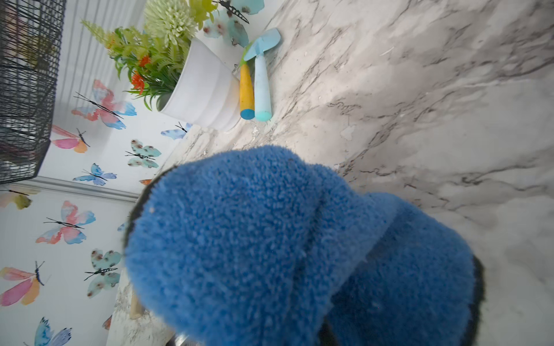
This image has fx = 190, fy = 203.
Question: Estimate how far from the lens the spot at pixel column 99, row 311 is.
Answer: 650 millimeters

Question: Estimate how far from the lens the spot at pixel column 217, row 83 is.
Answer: 305 millimeters

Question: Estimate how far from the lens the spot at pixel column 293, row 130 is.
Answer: 252 millimeters

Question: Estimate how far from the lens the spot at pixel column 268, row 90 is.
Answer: 293 millimeters

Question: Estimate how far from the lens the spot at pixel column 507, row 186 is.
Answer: 113 millimeters

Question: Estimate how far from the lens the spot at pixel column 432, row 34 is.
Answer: 164 millimeters

